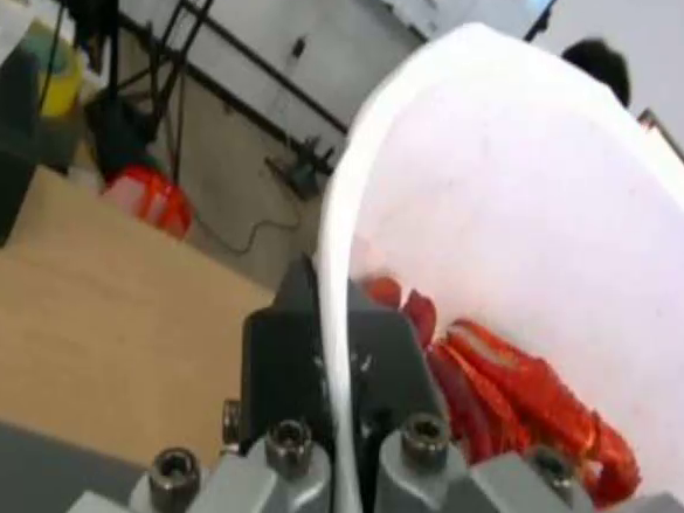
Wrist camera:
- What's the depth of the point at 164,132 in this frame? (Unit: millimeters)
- Depth: 2338 mm.
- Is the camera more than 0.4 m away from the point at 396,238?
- No
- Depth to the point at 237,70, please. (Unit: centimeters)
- 300.4 cm from the camera.
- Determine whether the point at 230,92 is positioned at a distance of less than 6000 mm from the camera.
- Yes
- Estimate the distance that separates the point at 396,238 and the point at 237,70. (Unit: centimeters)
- Straight line: 294.9 cm.
